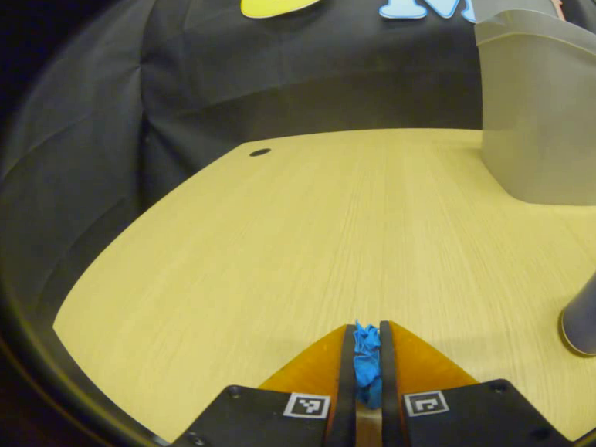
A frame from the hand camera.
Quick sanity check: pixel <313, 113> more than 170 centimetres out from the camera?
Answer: nope
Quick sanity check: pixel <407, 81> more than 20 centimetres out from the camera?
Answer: yep
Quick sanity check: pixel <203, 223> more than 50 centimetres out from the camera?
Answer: nope
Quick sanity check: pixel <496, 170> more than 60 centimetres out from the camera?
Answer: nope
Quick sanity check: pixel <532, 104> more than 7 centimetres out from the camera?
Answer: yep
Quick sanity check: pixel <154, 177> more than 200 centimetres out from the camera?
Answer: nope
